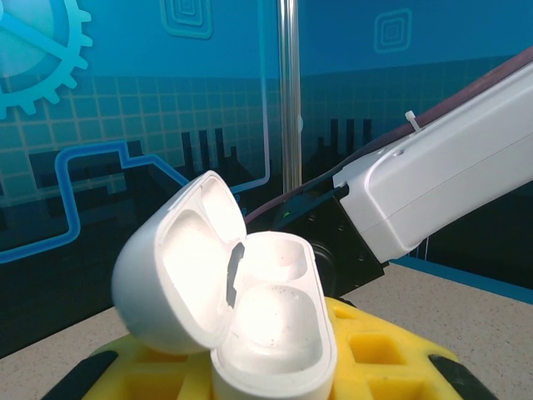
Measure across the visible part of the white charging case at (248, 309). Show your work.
Real size ≈ 4.0 cm
Endpoints: (140, 228), (333, 374)
Size in pixels = sqrt((333 - 140)^2 + (374 - 228)^2) = 242 px
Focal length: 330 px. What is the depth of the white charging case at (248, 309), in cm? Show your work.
Distance = focal length * real size / size in pixels = 330 * 4.0 / 242 = 5.5 cm
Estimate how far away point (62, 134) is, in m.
0.50
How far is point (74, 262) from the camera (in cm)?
54.1
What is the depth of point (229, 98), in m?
0.73
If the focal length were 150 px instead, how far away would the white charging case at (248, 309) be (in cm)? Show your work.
Distance = focal length * real size / size in pixels = 150 * 4.0 / 242 = 2.5 cm
